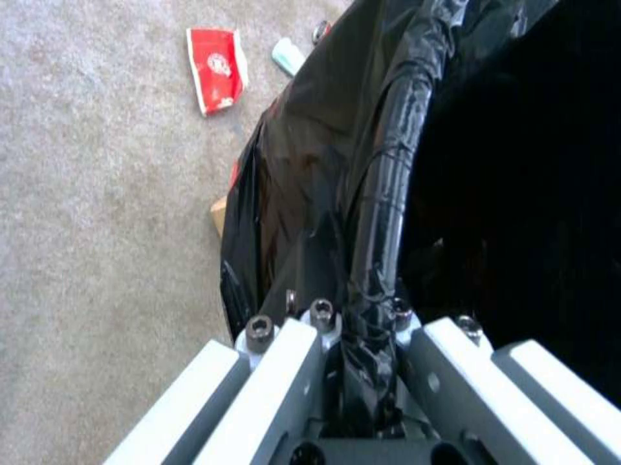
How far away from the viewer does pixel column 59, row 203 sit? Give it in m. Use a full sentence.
The distance between the lens and pixel column 59, row 203 is 0.398 m.
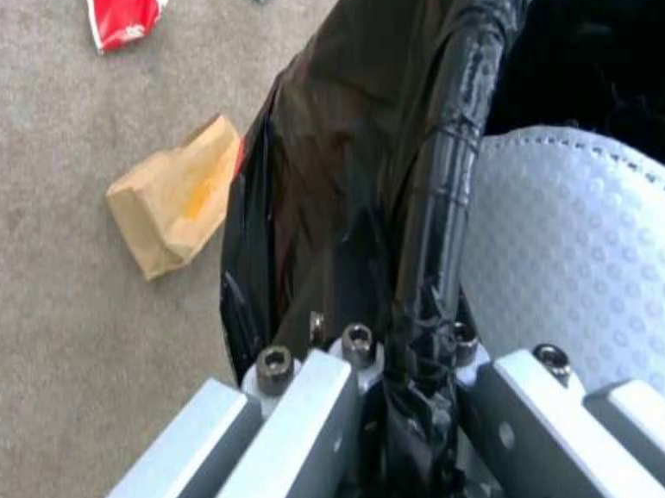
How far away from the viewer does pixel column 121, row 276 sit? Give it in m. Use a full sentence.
The distance between the lens and pixel column 121, row 276 is 0.458 m.
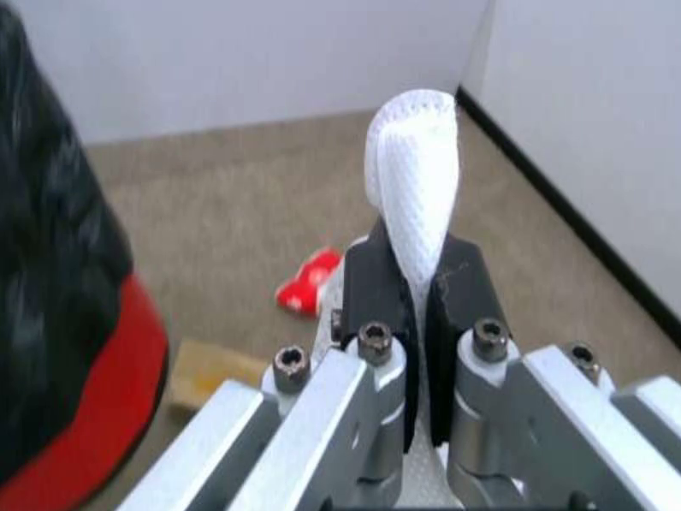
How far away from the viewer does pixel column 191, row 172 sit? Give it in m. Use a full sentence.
The distance between the lens and pixel column 191, row 172 is 0.975 m.
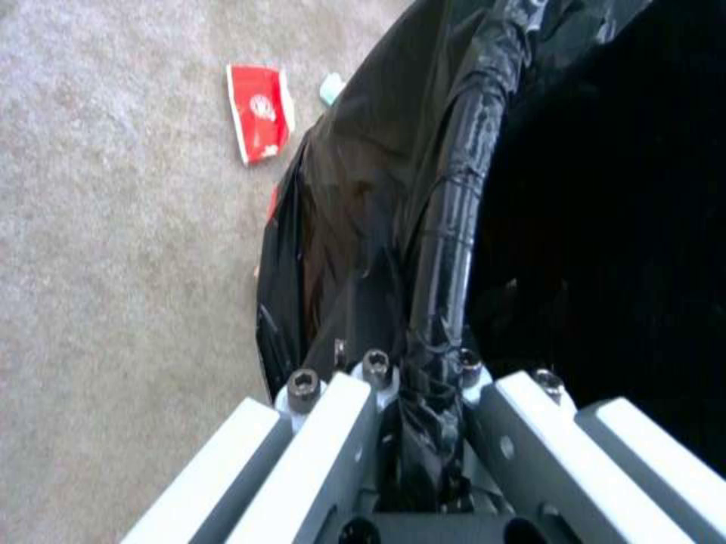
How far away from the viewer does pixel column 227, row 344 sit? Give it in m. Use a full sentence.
The distance between the lens and pixel column 227, row 344 is 0.477 m.
